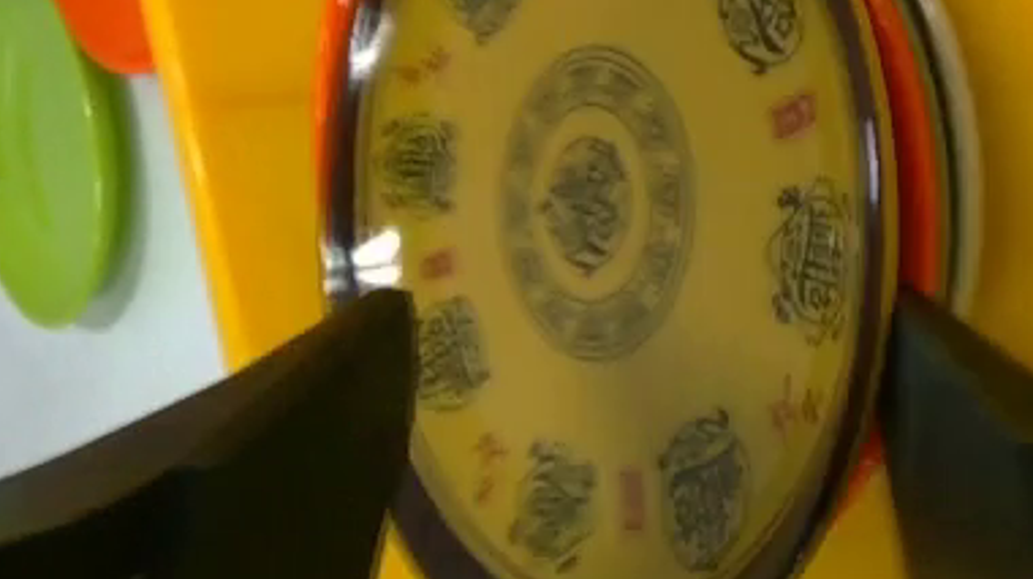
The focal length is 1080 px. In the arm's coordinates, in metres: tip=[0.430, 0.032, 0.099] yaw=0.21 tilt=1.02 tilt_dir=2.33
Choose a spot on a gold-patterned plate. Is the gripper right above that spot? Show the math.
Gold-patterned plate: at (607, 191)
Spot straight below the gripper: (727, 287)
Error right in the image ~ -0.026 m
Error up in the image ~ 0.014 m
Image right, in the arm's axes = (cos(yaw), sin(yaw)) = (cos(0.21), sin(0.21)) = (0.978, 0.208)
Image up, in the arm's axes = (-sin(yaw), cos(yaw)) = (-0.208, 0.978)
Move = error right * image right + error up * image up = -0.026 * (0.978, 0.208) + 0.014 * (-0.208, 0.978) = (-0.028, 0.008) m
New position = tip + move = (0.430, 0.032) + (-0.028, 0.008) = (0.402, 0.040) m
Distance to move = sqrt((-0.028)**2 + 0.008**2) = 0.029 m
Lined up (within 0.02 m)? 0.029 >= 0.02, so no
